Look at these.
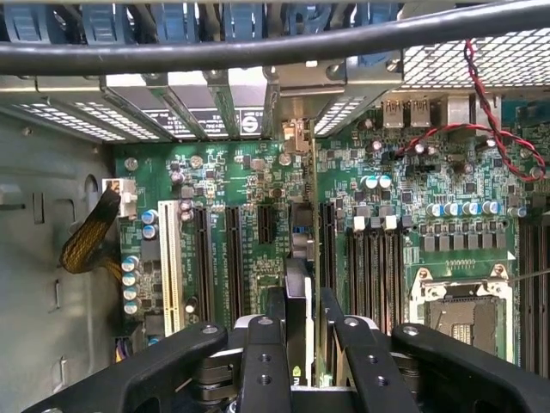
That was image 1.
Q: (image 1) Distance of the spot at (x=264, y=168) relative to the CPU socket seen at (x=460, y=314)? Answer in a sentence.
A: They're about 7 in apart.
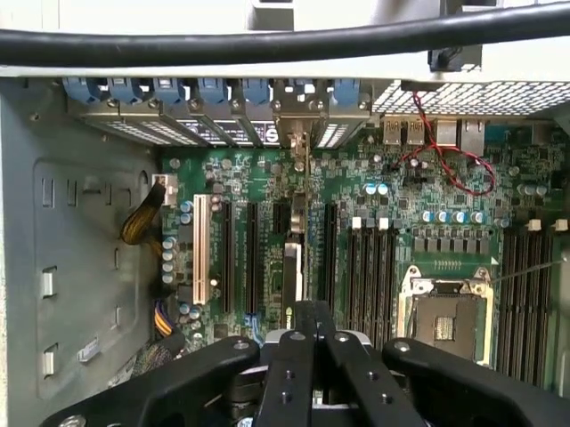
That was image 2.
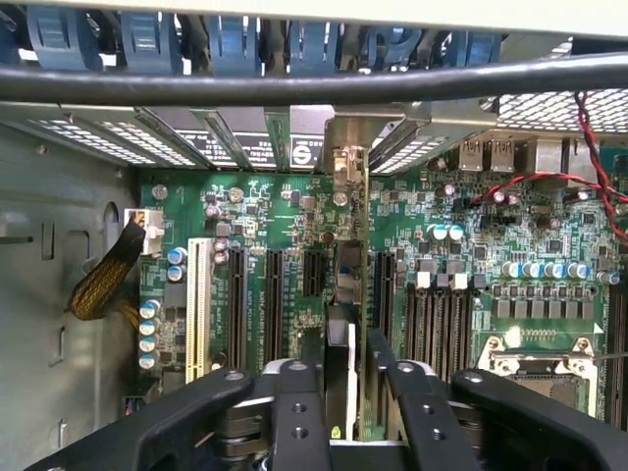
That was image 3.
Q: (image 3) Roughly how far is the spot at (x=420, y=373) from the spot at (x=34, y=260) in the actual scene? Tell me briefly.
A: Roughly 5 in in a straight line.
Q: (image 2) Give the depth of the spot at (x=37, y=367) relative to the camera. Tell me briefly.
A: 6 in from the camera.
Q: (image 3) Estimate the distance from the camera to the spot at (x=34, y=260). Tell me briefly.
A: 5 in, roughly.
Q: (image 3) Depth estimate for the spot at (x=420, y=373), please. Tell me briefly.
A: Roughly 4 in from the viewpoint.
